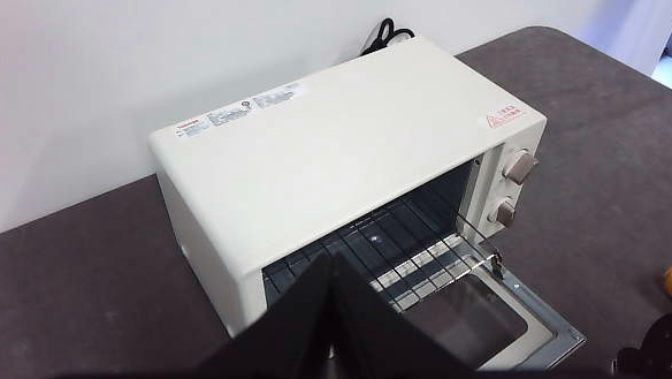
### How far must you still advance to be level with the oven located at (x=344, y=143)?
~15.2 inches

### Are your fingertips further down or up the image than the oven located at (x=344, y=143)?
Down

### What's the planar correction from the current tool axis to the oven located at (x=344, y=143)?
Right by 0.5 inches, down by 3.5 inches

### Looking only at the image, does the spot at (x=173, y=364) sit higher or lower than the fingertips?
Lower

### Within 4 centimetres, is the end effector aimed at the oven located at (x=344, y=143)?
No

